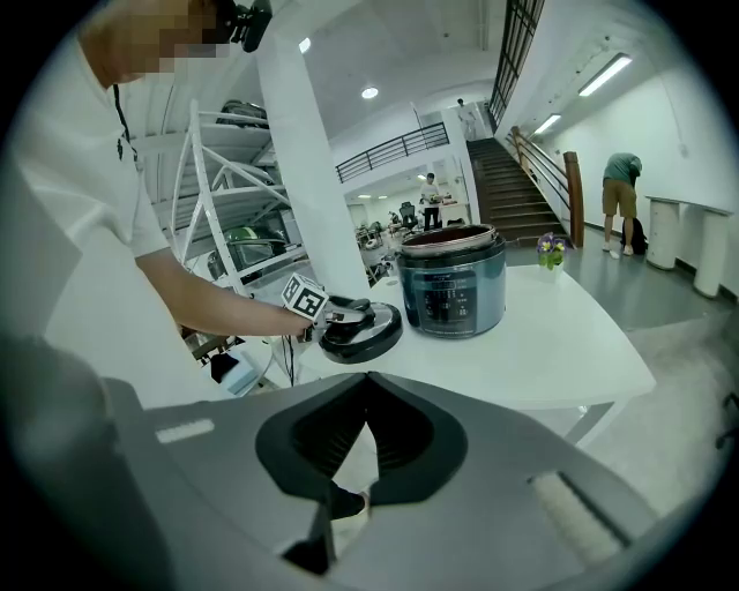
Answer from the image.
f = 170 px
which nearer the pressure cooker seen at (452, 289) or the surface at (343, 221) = The pressure cooker seen at (452, 289)
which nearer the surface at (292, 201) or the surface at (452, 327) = The surface at (452, 327)
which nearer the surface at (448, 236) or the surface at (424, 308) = The surface at (424, 308)
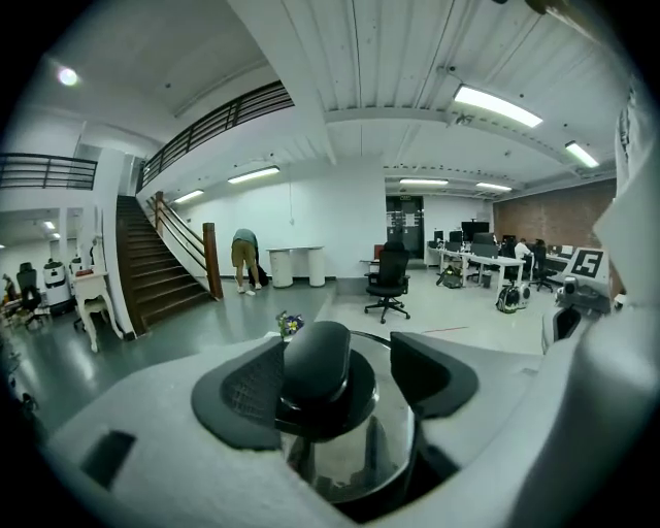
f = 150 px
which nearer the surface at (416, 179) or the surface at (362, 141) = The surface at (362, 141)
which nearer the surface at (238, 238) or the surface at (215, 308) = The surface at (215, 308)
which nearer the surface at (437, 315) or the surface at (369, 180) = The surface at (437, 315)
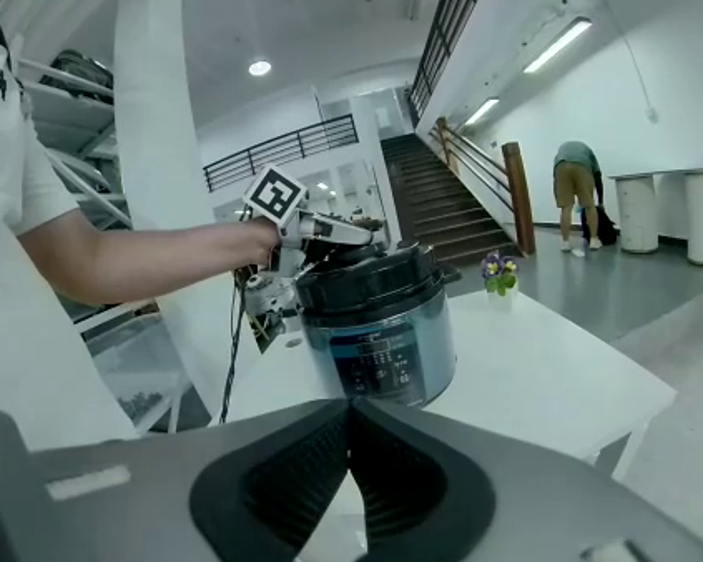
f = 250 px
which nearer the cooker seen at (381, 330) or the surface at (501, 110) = The cooker seen at (381, 330)
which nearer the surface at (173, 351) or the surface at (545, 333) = The surface at (545, 333)
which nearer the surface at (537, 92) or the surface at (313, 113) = The surface at (537, 92)
